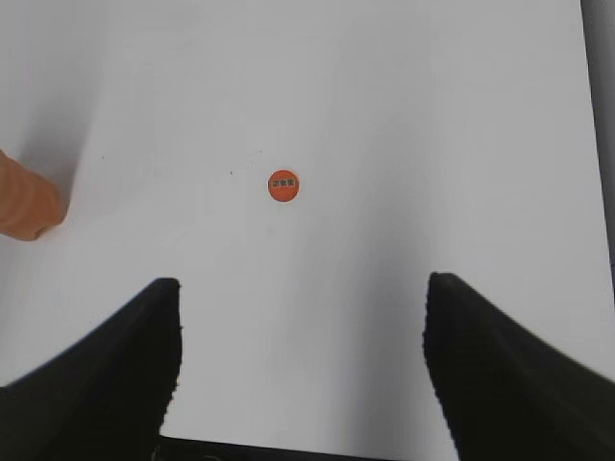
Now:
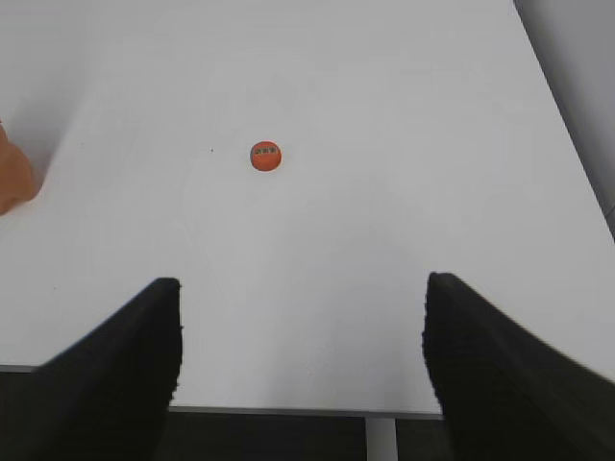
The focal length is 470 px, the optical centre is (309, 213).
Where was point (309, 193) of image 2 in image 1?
[324, 231]
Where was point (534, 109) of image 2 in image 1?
[571, 136]
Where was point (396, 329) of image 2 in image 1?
[391, 383]
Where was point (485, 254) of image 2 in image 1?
hidden
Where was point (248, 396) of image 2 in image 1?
[257, 436]
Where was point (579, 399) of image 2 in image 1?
on the gripper
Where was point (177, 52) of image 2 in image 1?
[195, 41]
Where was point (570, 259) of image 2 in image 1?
[568, 321]
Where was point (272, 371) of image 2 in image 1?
[278, 415]
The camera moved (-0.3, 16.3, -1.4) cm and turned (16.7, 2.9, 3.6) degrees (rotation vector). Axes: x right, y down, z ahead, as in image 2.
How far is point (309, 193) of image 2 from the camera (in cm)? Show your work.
Same point in image 1: (324, 231)
Lens distortion: small
Corrected for the turn = (324, 231) rotated by (-16.7, -2.9, -3.6) degrees = (306, 373)
Parallax in y = 373 - 193 = 180 px
Pixels from centre = 373 - 213 = 160 px
Depth = (focal length × move down - pixels from centre × move ahead) / parallax = (470 × 16.3 - 160 × (-1.4)) / 180 = (7661 - (-224)) / 180 = 7885 / 180 = 43.8 cm
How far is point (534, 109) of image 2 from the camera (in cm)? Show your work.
Same point in image 1: (571, 136)
Lens distortion: small
Corrected for the turn = (571, 136) rotated by (-16.7, -2.9, -3.6) degrees = (537, 259)
Parallax in y = 259 - 109 = 150 px
Pixels from centre = 259 - 213 = 46 px
Depth = (focal length × move down - pixels from centre × move ahead) / parallax = (470 × 16.3 - 46 × (-1.4)) / 150 = (7661 - (-64.4)) / 150 = 7725.4 / 150 = 51.5 cm
